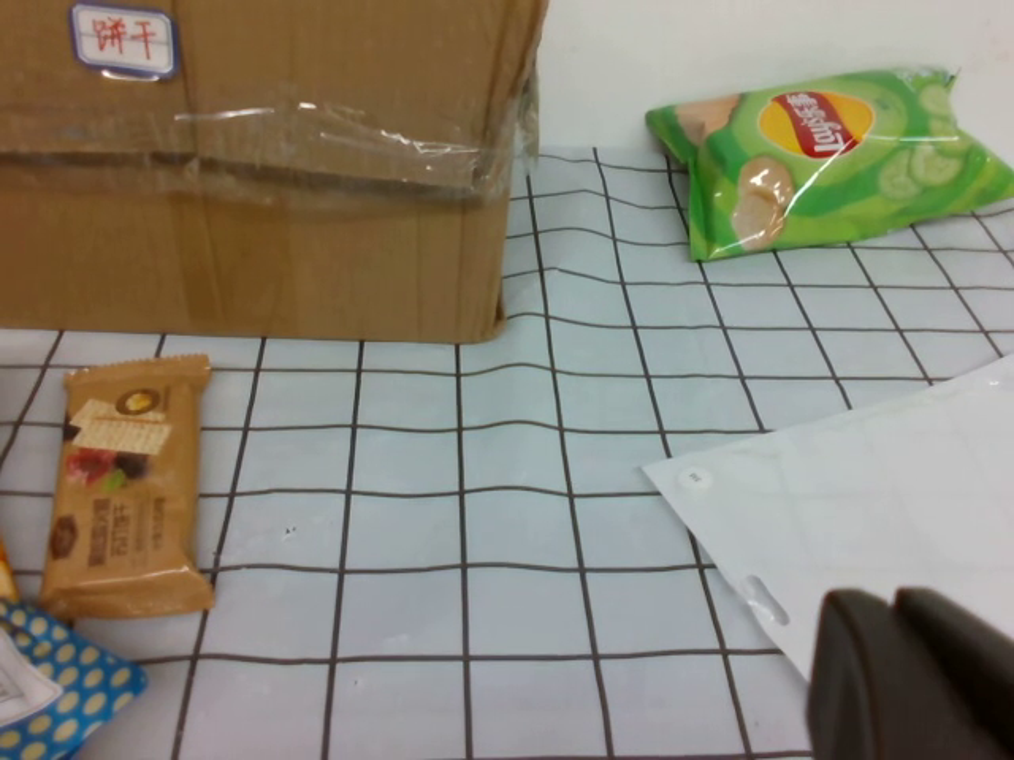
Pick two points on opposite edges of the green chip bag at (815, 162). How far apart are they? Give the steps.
Actual span ≈ 15.8 cm
Edges: (691, 186), (967, 135)
Span in the image = sqrt((967 - 691)^2 + (186 - 135)^2) = 281 px
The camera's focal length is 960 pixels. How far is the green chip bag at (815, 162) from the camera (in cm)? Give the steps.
Depth = focal length * actual span / span in the image = 960 * 15.8 / 281 = 54.0 cm
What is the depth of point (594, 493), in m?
0.418
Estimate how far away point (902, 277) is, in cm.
56.3
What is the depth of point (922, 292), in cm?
55.5
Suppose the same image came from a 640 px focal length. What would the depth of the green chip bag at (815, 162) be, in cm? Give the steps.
Depth = focal length * actual span / span in the image = 640 * 15.8 / 281 = 36.0 cm
